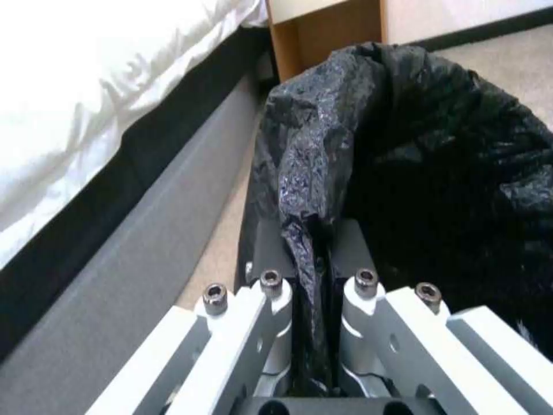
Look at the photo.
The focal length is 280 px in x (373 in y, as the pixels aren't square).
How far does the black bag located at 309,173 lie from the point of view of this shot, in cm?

Roughly 10.2 cm from the viewpoint.

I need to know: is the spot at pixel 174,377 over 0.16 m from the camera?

No

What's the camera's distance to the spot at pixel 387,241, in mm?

Roughly 210 mm.

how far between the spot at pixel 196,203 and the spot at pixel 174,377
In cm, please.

Looks like 66.2 cm.

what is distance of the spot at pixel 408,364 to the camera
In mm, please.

Maybe 73 mm.

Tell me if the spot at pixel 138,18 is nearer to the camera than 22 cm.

No

